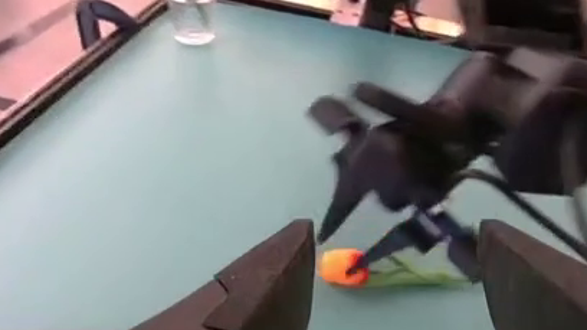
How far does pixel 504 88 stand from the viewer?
250 millimetres

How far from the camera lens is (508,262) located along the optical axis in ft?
0.27

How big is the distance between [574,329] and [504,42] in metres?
0.26

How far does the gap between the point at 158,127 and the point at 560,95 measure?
485mm

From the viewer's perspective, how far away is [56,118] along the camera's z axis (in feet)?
1.98

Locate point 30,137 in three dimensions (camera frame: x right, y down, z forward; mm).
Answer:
(-295, -31, 574)

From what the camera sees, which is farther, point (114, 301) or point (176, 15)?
point (176, 15)

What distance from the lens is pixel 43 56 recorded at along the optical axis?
228.7 cm

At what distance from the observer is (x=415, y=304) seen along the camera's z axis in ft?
1.42

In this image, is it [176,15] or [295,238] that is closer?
[295,238]

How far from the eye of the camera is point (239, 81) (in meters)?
0.69

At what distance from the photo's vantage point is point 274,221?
1.642 feet

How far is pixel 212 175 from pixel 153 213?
7.9cm

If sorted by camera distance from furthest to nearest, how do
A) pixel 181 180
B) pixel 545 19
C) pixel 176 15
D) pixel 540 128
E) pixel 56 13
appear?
pixel 56 13 → pixel 176 15 → pixel 181 180 → pixel 545 19 → pixel 540 128

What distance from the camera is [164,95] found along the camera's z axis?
65.5 centimetres

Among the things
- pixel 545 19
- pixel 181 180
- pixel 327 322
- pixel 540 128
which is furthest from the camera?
pixel 181 180

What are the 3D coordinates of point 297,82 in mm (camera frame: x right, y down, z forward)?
(8, -122, 700)

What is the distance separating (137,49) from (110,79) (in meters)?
0.09

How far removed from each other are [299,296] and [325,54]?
710mm

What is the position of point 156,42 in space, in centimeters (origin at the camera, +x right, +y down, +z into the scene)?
(-20.9, -19.0, 75.7)

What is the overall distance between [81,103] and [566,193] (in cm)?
57.4

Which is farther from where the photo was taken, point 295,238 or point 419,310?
point 419,310

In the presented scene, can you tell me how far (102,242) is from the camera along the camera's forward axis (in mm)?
468
